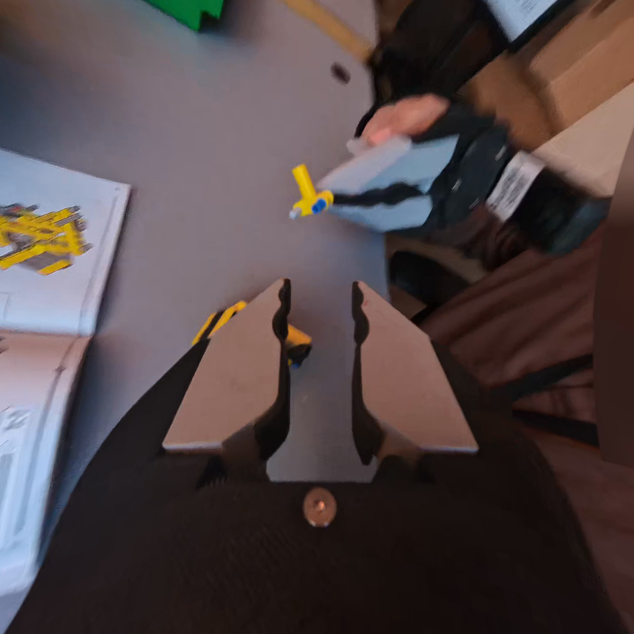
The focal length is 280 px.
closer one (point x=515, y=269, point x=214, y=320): point x=214, y=320
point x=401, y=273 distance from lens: 17.6 inches
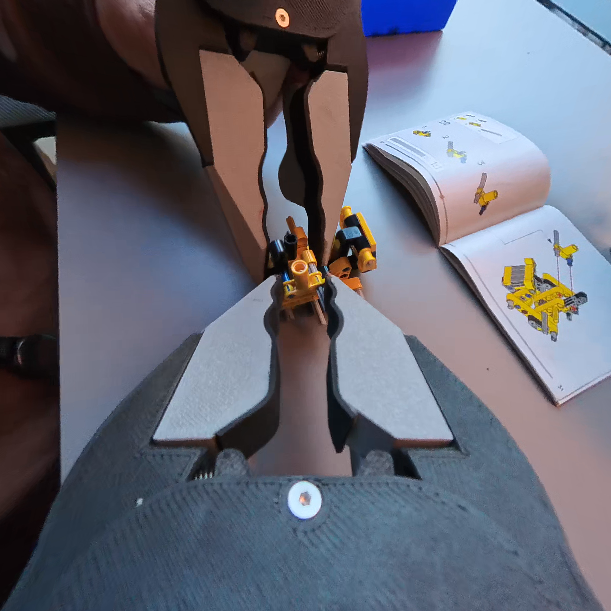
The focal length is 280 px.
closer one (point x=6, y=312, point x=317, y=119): point x=317, y=119
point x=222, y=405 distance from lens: 2.8 inches
